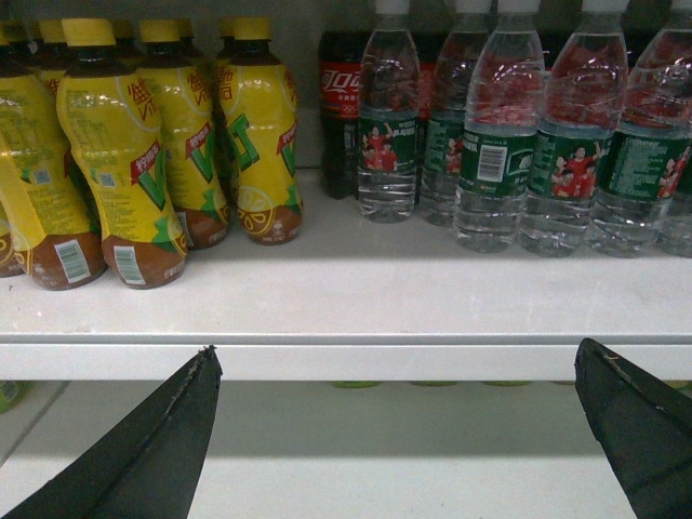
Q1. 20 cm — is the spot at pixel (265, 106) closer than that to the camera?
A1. Nope.

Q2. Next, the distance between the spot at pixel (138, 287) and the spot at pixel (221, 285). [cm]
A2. About 6.8 cm, straight-line.

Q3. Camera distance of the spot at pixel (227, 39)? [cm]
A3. Depth: 37.8 cm.

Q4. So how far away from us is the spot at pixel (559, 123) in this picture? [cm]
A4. The spot at pixel (559, 123) sits about 36.2 cm away.

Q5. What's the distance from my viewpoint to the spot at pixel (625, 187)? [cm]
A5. It's about 38.8 cm away.

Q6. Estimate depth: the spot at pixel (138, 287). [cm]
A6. 37.1 cm from the camera.

